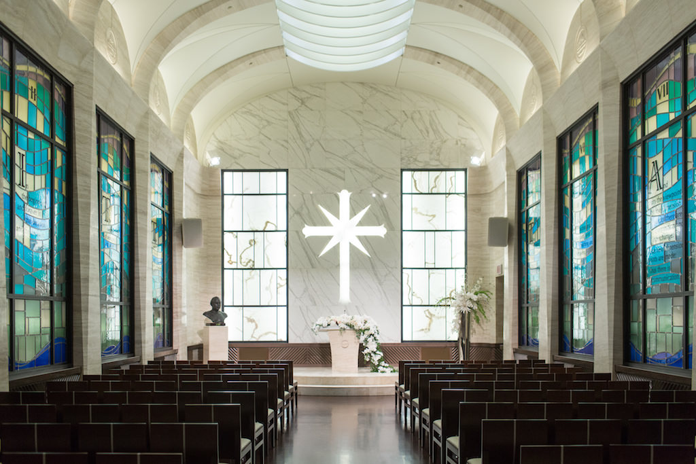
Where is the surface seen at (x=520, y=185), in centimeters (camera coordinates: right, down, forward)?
(369, -99, 1447)

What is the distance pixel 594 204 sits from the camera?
10.3 m

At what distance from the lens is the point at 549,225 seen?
39.0 feet

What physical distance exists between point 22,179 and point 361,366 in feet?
32.2

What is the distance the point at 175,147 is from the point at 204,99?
83.8 inches

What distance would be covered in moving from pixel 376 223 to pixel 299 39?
15.7ft

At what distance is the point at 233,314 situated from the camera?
1655cm

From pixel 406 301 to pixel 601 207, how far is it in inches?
308

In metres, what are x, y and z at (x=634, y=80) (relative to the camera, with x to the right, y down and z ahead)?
(3.77, -1.99, 8.89)

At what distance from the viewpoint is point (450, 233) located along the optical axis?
1675cm

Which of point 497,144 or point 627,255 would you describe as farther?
point 497,144

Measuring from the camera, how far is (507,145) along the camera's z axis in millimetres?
14461

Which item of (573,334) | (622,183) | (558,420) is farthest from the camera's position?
(573,334)

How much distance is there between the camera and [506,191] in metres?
14.6

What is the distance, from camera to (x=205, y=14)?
11.8 meters

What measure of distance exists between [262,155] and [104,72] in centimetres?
712

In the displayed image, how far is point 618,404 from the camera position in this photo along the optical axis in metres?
4.78

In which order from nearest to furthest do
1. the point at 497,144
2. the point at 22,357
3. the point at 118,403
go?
the point at 118,403 < the point at 22,357 < the point at 497,144

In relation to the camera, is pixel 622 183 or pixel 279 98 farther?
pixel 279 98

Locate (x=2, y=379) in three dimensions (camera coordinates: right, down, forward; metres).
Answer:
(-3.38, 1.44, 6.60)

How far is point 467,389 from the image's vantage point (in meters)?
5.72

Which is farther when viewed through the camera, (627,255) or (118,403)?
(627,255)

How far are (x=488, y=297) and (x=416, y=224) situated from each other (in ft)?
10.1
